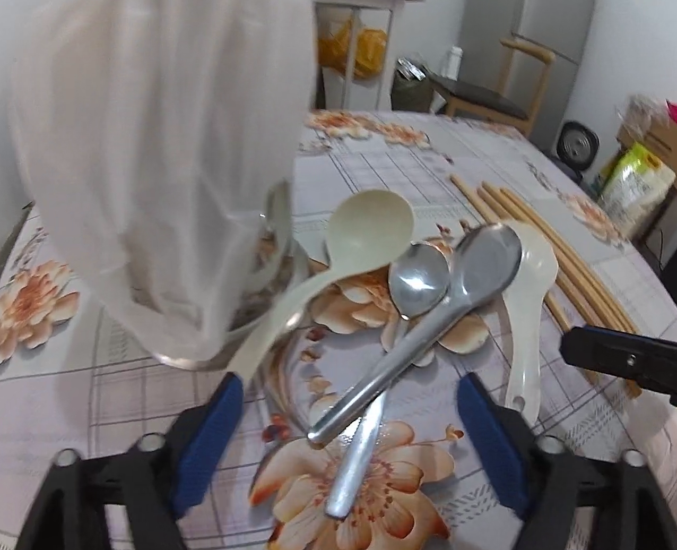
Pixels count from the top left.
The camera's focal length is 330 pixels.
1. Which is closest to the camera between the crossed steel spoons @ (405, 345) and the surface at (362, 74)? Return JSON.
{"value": "crossed steel spoons @ (405, 345)"}
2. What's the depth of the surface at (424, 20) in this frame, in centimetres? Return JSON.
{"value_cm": 161.4}
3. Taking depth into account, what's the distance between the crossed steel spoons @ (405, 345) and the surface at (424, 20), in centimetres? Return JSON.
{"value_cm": 230.9}
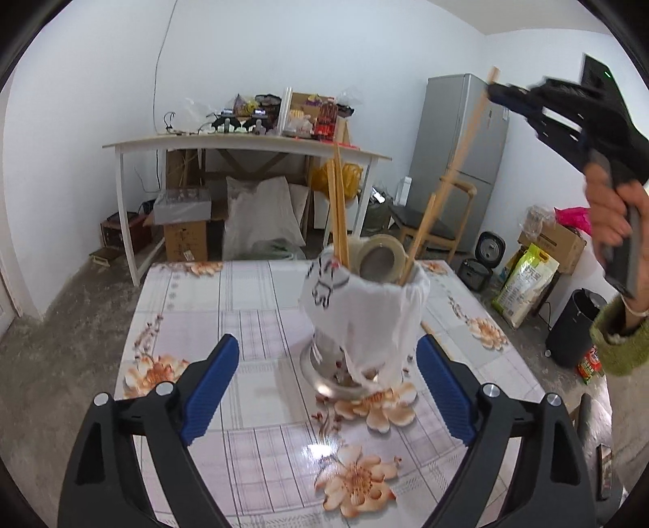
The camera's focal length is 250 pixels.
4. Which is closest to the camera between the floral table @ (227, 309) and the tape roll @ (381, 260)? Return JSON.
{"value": "tape roll"}
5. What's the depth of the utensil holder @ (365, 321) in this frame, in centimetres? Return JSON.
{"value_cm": 20.3}
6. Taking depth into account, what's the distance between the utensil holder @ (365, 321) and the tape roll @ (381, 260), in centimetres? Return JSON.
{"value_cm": 7.7}
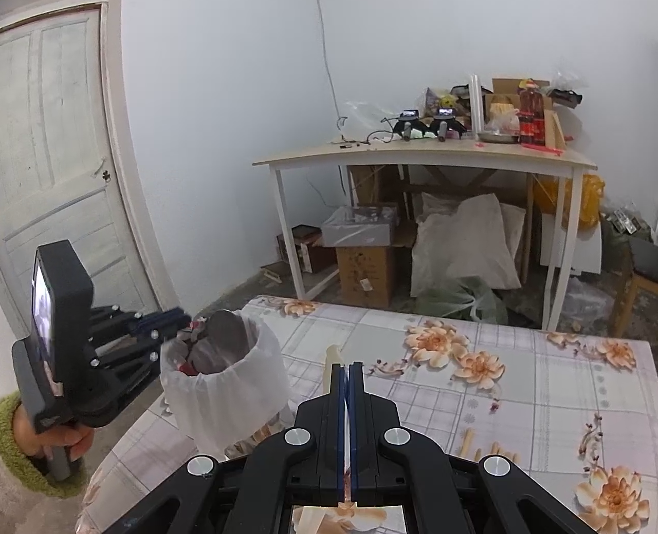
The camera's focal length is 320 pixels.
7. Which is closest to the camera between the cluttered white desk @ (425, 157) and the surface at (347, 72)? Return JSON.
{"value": "cluttered white desk @ (425, 157)"}
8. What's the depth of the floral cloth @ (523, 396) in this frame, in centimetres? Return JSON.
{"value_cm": 32.4}
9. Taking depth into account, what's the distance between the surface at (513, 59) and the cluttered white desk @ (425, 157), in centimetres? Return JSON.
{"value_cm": 142.8}
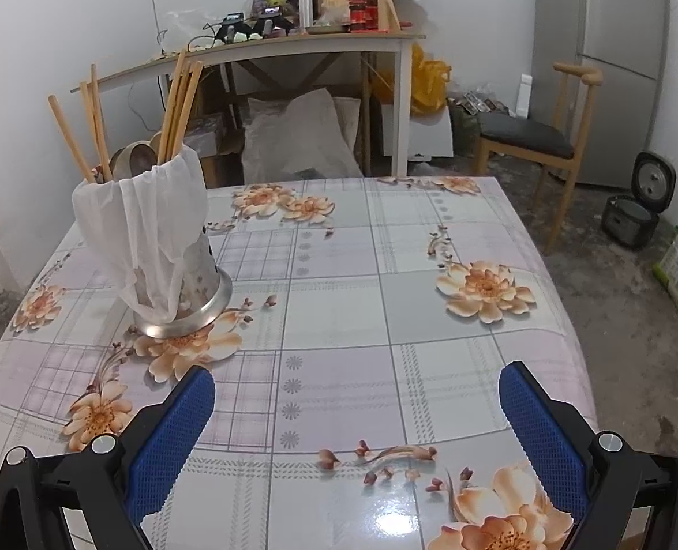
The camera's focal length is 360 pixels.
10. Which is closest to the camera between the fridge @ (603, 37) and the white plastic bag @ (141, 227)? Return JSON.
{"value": "white plastic bag"}
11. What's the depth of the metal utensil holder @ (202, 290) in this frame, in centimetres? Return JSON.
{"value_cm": 33.1}
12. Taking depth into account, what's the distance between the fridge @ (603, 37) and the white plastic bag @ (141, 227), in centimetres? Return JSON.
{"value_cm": 199.2}
